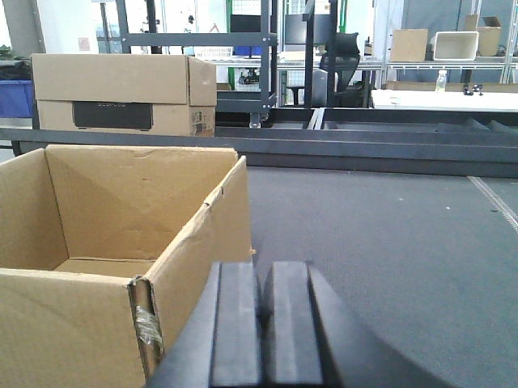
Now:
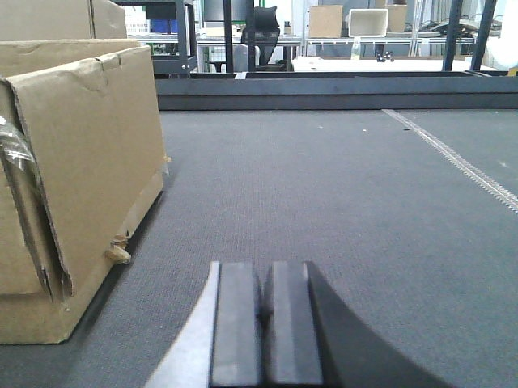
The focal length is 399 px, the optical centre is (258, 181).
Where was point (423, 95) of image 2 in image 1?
[515, 164]
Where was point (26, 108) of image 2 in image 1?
[158, 294]
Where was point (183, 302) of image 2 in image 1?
out of view
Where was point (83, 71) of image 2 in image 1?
[197, 227]
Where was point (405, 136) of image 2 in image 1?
[492, 220]
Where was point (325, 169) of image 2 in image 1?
[405, 263]
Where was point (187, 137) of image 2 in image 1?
[268, 205]
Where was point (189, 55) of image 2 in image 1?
[270, 91]
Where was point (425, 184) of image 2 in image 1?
[511, 297]
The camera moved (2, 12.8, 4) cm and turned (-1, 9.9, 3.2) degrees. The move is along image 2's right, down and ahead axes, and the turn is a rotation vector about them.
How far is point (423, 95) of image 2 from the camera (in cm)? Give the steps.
Same point in image 1: (515, 164)
Lens distortion: small
Without the rotation = (515, 164) rotated by (1, -9.9, -3.2) degrees = (425, 148)
Disparity in y = 148 - 95 = 53 px
Pixels from centre = 148 - 181 = -33 px
Depth = (focal length * move down - pixels from centre * move ahead) / disparity = (399 * 12.8 - (-33) * 4) / 53 = (5107.2 - (-132)) / 53 = 5239.2 / 53 = 98.9 cm
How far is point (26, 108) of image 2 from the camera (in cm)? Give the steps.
Same point in image 1: (158, 294)
Lens distortion: small
Without the rotation = (158, 294) rotated by (1, -9.9, -3.2) degrees = (88, 301)
Disparity in y = 301 - 108 = 193 px
Pixels from centre = 301 - 181 = 120 px
Depth = (focal length * move down - pixels from centre * move ahead) / disparity = (399 * 12.8 - 120 * 4) / 193 = (5107.2 - 480) / 193 = 4627.2 / 193 = 24.0 cm
